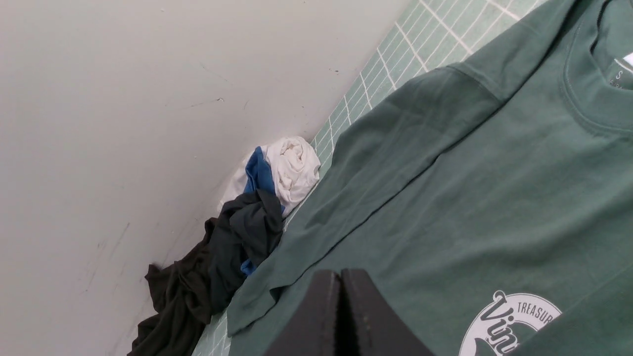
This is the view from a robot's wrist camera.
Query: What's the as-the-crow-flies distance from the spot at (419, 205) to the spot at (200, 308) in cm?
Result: 56.3
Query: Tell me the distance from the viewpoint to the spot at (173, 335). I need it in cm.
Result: 87.3
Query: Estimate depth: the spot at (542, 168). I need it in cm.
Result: 29.8
